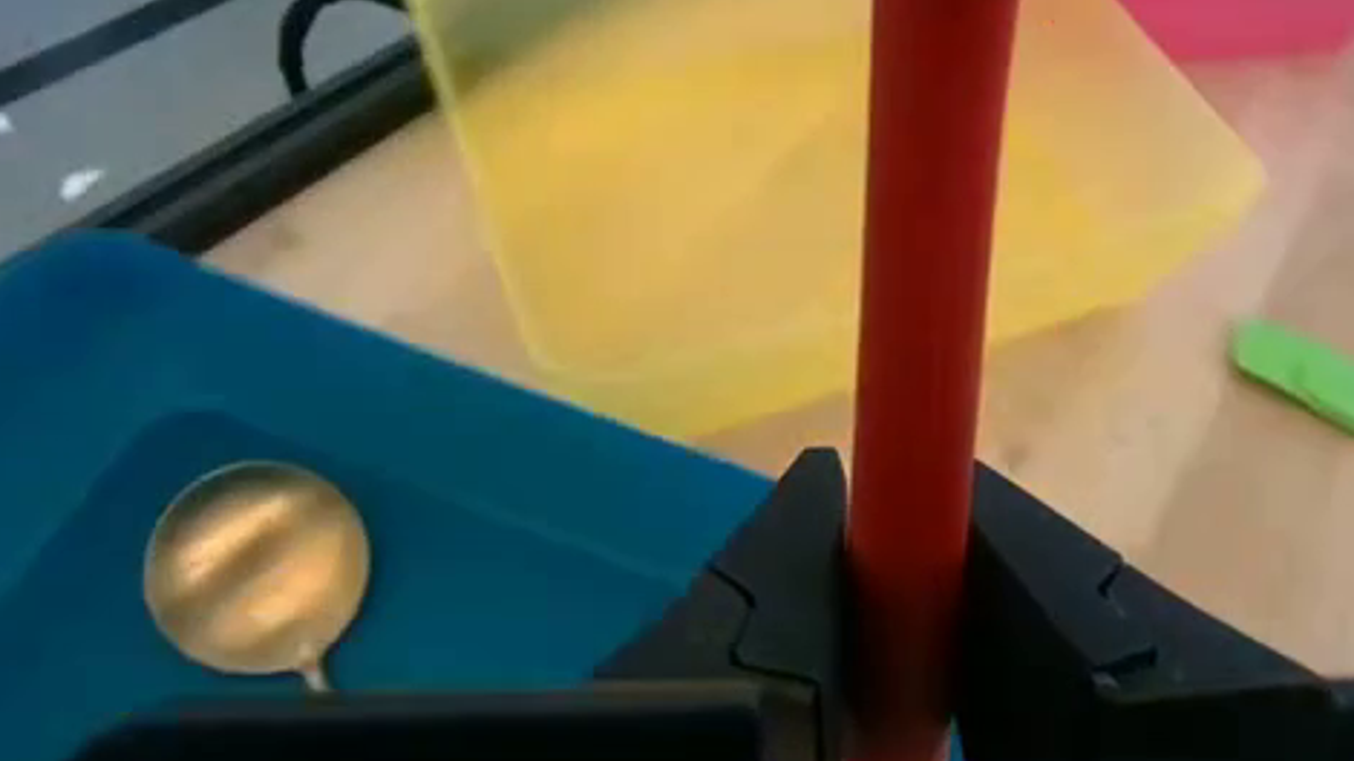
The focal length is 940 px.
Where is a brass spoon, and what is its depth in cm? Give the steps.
Position in the image: (257, 569)
Endpoints: (154, 533), (362, 603)
Size in pixels = sqrt((362 - 154)^2 + (603 - 533)^2) = 219 px
True size: about 5.4 cm
Depth = focal length * true size / size in pixels = 940 * 5.4 / 219 = 23.2 cm
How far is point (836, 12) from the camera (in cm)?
41.5
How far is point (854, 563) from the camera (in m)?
0.078
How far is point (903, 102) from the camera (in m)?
0.063
